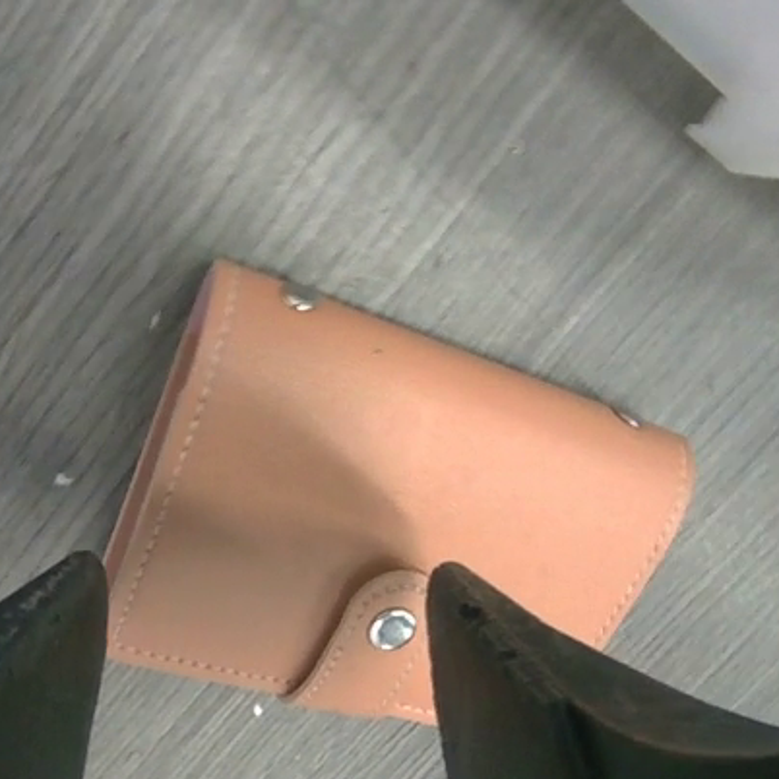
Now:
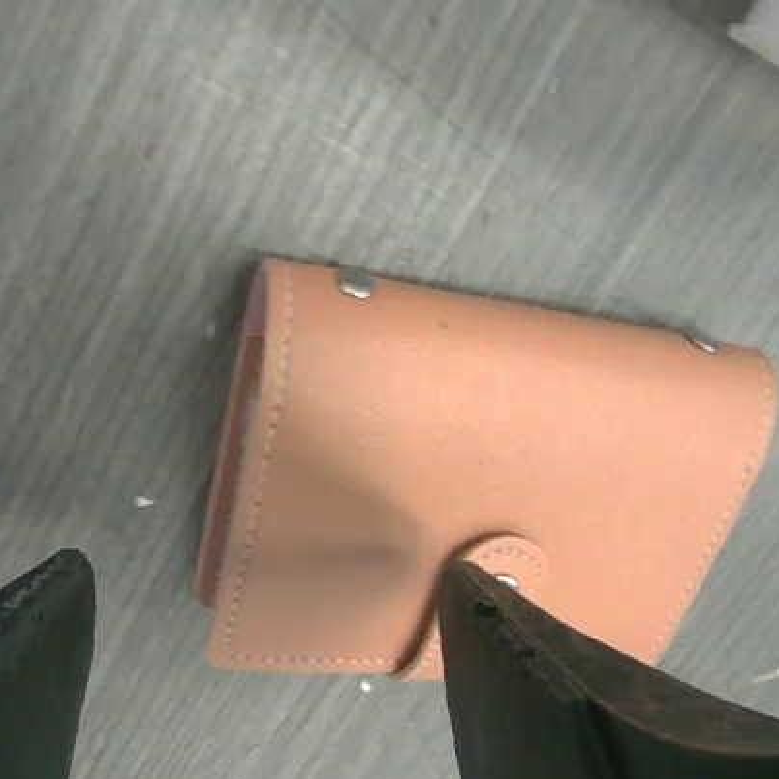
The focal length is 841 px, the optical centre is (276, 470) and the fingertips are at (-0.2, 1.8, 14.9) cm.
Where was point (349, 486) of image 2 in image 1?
[262, 493]
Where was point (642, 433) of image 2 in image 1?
[557, 492]
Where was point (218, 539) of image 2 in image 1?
[128, 528]
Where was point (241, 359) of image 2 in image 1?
[179, 355]
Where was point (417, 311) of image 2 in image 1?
[355, 332]
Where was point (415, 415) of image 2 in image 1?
[337, 432]
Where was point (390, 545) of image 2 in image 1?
[295, 560]
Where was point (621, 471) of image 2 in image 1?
[532, 527]
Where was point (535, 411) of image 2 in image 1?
[456, 452]
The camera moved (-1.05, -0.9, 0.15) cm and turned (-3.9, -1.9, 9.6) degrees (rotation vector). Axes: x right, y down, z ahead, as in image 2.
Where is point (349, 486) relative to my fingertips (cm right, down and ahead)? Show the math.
Same point in image 1: (262, 493)
Lens distortion: small
Corrected for the turn = (262, 493) rotated by (3.9, 1.9, -9.6) degrees = (289, 436)
Shift in x = 289 - 349 = -60 px
Pixels from centre = 289 - 276 = 13 px
Depth = (focal length * move right - pixels from centre * move ahead) / shift = (841 * (-1.05) - 13 * 0.15) / (-60) = (-883.05 - 1.95) / (-60) = -885 / (-60) = 14.8 cm
Right of the camera = (x - centre x) * depth / focal length = (349 - 276) * 14.8 / 841 = 1.3 cm
Down from the camera = (y - centre y) * depth / focal length = (486 - 470) * 14.8 / 841 = 0.3 cm
From the fingertips = (right, down, depth) - fingertips = (1.3, 0.3, 14.8) - (-0.2, 1.8, 14.9) = (1.5, -1.5, -0.1) cm
Between the fingers? maybe
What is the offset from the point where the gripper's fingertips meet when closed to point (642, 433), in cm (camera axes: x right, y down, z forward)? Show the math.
Same point in image 1: (557, 492)
Lens distortion: small
Corrected for the turn = (557, 492) rotated by (3.9, 1.9, -9.6) degrees = (584, 385)
Shift in x = 584 - 642 = -58 px
Pixels from centre = 584 - 276 = 308 px
Depth = (focal length * move right - pixels from centre * move ahead) / shift = (841 * (-1.05) - 308 * 0.15) / (-58) = (-883.05 - 46.2) / (-58) = -929.25 / (-58) = 16.0 cm
Right of the camera = (x - centre x) * depth / focal length = (642 - 276) * 16.0 / 841 = 7.0 cm
Down from the camera = (y - centre y) * depth / focal length = (433 - 470) * 16.0 / 841 = -0.7 cm
From the fingertips = (right, down, depth) - fingertips = (7.0, -0.7, 16.0) - (-0.2, 1.8, 14.9) = (7.2, -2.5, 1.1) cm
Between the fingers? no
